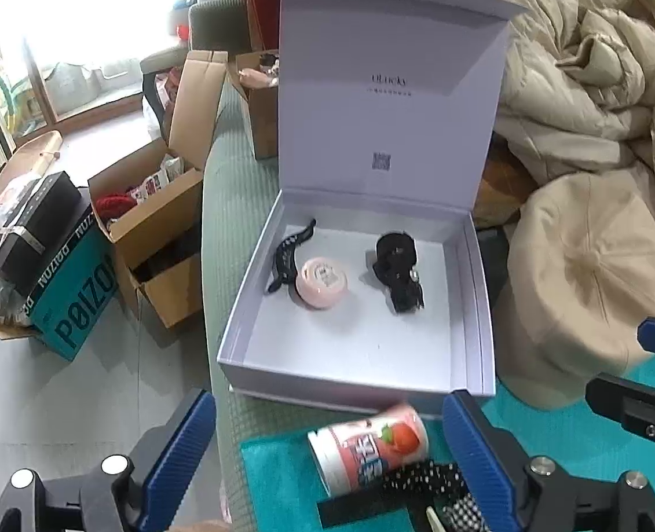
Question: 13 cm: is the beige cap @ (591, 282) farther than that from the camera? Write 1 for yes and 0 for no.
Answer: 1

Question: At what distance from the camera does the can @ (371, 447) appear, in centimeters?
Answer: The depth is 23.1 cm.

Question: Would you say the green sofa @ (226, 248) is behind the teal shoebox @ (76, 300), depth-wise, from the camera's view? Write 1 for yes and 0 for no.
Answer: 0

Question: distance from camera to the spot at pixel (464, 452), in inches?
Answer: 3.4 in from the camera.

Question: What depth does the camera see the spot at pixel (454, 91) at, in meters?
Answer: Maybe 0.310 m.

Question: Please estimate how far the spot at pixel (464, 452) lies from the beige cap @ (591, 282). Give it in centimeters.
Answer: Roughly 29.1 cm in a straight line.

